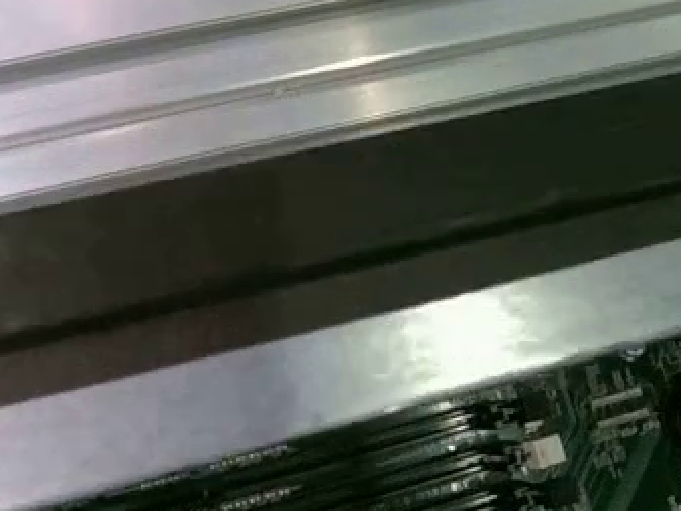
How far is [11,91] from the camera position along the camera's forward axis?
224 millimetres

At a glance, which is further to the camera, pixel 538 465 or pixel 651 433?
pixel 651 433

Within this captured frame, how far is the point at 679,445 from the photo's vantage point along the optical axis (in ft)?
0.723

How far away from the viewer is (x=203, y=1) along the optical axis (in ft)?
0.795

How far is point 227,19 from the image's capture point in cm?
24.3

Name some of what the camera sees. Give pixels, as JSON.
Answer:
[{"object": "case wall", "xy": [215, 380]}]

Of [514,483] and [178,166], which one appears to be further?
[178,166]

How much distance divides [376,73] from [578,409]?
4.49 inches

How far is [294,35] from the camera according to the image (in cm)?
24.7

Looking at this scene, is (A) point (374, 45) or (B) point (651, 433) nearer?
(B) point (651, 433)

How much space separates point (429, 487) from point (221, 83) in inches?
5.08

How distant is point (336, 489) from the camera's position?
0.646 ft

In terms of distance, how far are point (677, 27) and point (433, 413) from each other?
0.160 metres

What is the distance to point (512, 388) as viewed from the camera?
201mm

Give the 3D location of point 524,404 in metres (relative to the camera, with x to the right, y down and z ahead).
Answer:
(0.044, 0.036, 0.197)

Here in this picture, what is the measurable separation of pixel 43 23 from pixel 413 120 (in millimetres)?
114

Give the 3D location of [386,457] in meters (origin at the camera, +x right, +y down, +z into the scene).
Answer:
(0.011, 0.050, 0.201)

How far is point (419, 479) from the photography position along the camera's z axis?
0.202 metres
